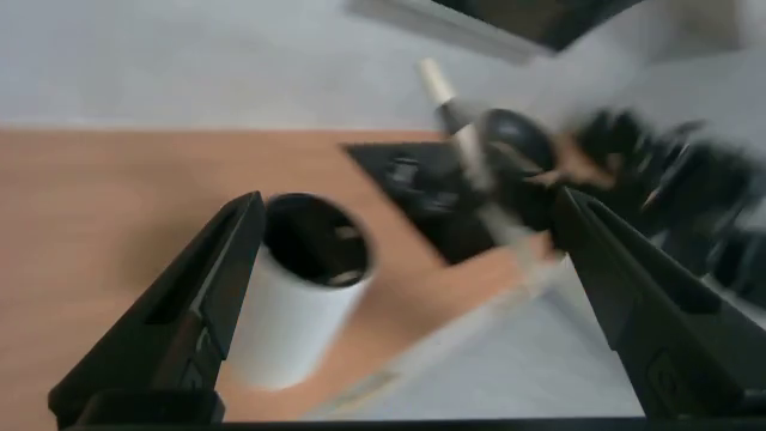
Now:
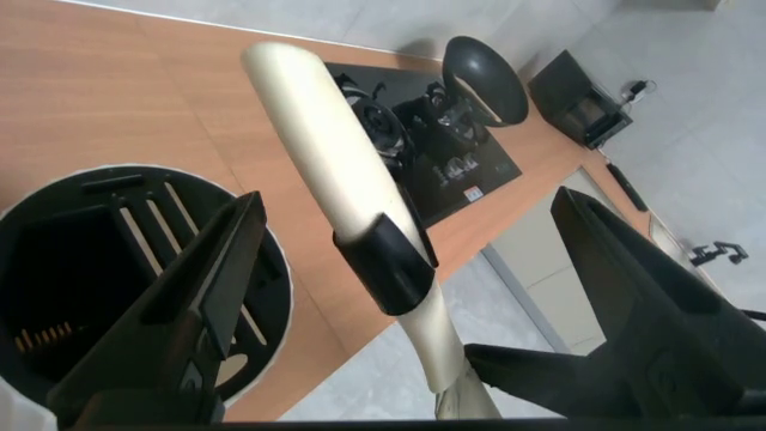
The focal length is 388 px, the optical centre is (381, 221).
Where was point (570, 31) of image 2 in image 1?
[604, 89]
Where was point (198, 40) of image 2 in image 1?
[303, 138]
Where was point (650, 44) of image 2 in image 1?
[688, 88]
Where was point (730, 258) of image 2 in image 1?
out of view
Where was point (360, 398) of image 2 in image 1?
out of view
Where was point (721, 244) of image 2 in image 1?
out of view
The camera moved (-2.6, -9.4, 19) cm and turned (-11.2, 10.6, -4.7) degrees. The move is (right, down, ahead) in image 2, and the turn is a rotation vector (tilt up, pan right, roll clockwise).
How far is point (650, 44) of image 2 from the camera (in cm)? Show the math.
In image 1: (688, 88)
Lens distortion: small
Without the rotation = (688, 88) rotated by (11.2, -10.6, 4.7) degrees = (615, 42)
Parallax in x = 615 − 650 = -35 px
Pixels from centre = 615 − 381 = 234 px
Depth = (focal length × move right − pixels from centre × move ahead) / parallax = (388 × (-2.6) − 234 × 19) / (-35) = (-1008.8 − 4446) / (-35) = -5454.8 / (-35) = 155.9 cm
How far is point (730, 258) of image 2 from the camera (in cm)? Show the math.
In image 1: out of view, so can't triangulate
Depth ≈ 164.7 cm
